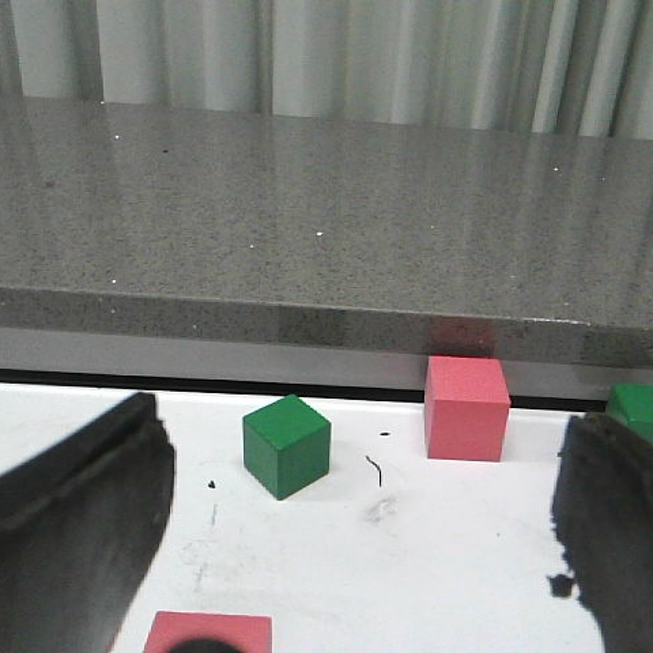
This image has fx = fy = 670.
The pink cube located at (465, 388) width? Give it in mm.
Close to 63 mm.

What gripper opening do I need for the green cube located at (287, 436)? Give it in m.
0.074 m, roughly.

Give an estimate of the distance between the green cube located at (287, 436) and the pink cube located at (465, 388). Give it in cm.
approx 14.6 cm

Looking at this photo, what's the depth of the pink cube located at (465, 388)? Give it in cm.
Depth: 53.3 cm.

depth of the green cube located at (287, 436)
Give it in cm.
48.7 cm, roughly.

